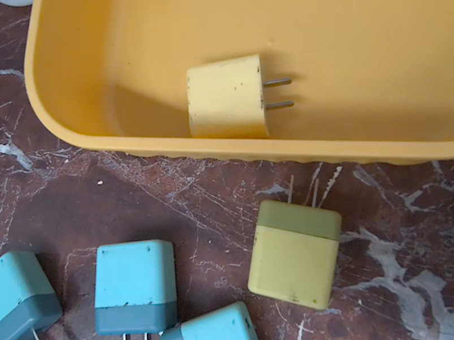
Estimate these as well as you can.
> Along the camera axes (x right, y down, z forward), how far is the pale yellow plug from the camera in each direction? Give signed values in inches.
(0.3, -1.3, 8.2)
